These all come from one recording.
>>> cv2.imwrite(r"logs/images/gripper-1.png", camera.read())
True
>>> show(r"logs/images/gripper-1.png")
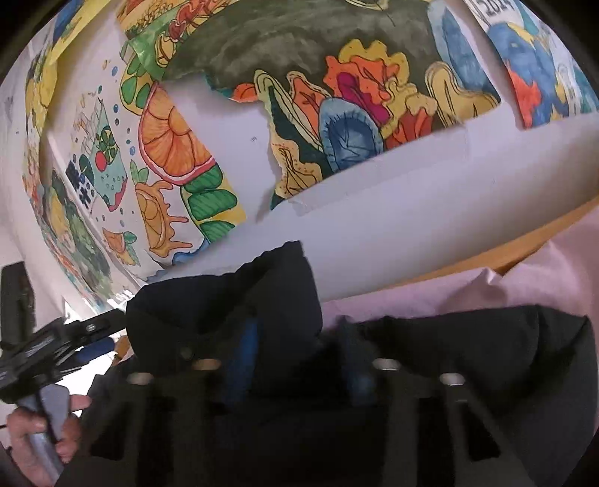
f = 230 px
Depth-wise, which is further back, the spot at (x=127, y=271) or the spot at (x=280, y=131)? The spot at (x=127, y=271)
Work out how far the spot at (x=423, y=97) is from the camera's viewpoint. 12.2 centimeters
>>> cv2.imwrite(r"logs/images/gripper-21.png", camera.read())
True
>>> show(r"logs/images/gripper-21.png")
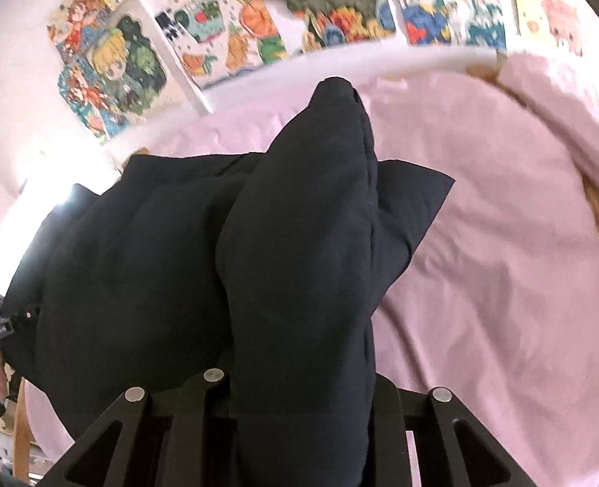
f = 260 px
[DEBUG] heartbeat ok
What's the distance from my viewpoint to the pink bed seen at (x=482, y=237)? 22.7 centimeters
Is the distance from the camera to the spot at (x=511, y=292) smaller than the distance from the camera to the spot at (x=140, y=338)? No
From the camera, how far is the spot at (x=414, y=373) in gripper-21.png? 19.2 centimeters
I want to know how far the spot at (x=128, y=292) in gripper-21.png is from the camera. 14.2 centimeters
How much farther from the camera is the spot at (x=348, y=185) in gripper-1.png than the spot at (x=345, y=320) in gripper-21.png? 11.2 centimeters
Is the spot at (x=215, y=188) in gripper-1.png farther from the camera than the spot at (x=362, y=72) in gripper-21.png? No
